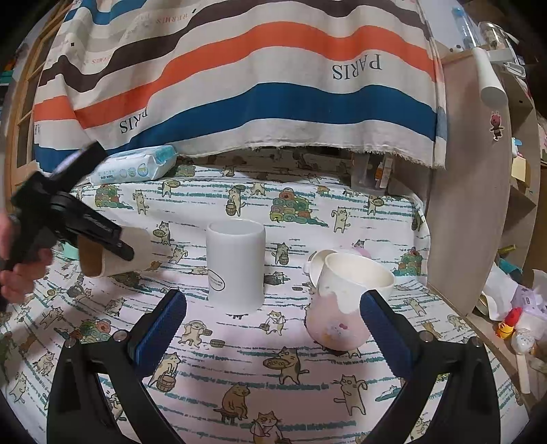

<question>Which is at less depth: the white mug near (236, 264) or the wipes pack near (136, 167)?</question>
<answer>white mug</answer>
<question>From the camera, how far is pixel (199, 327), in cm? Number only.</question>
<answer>22.6</answer>
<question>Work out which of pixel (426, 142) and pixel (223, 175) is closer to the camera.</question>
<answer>pixel (426, 142)</answer>
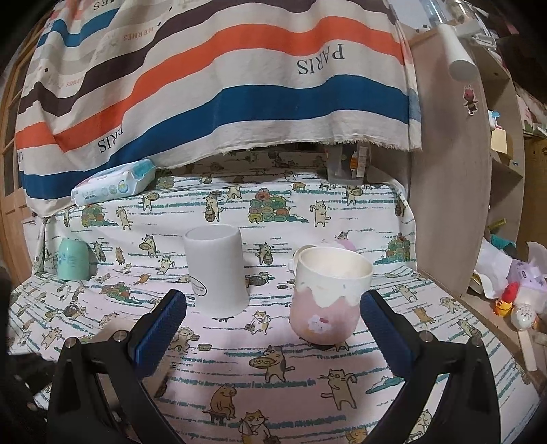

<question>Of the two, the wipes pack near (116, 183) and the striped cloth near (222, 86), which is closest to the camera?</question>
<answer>striped cloth</answer>
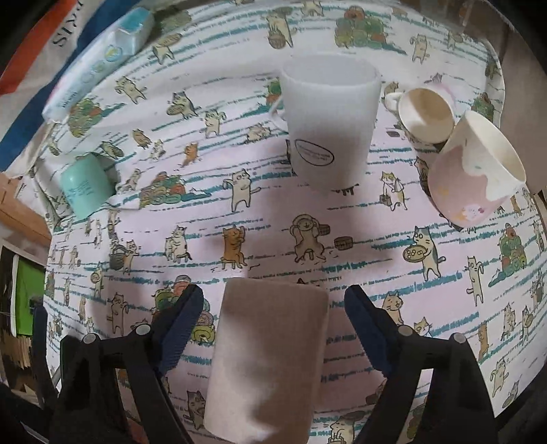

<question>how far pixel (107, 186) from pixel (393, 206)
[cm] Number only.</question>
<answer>41.0</answer>
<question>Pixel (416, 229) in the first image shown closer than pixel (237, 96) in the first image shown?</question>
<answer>No.</answer>
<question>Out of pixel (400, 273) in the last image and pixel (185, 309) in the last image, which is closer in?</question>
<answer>pixel (185, 309) in the last image</answer>
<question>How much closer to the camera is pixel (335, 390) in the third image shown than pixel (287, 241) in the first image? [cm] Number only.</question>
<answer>26.5</answer>
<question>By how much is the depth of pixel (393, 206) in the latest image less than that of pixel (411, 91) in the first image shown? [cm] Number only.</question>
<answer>6.6</answer>
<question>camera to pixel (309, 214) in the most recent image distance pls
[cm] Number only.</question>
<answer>19.2</answer>
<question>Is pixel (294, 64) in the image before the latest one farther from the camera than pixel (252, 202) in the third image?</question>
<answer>Yes.</answer>
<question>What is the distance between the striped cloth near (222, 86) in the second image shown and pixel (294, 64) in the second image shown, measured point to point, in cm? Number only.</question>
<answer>15.3</answer>
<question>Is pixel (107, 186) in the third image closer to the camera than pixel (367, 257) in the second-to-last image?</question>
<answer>Yes.</answer>
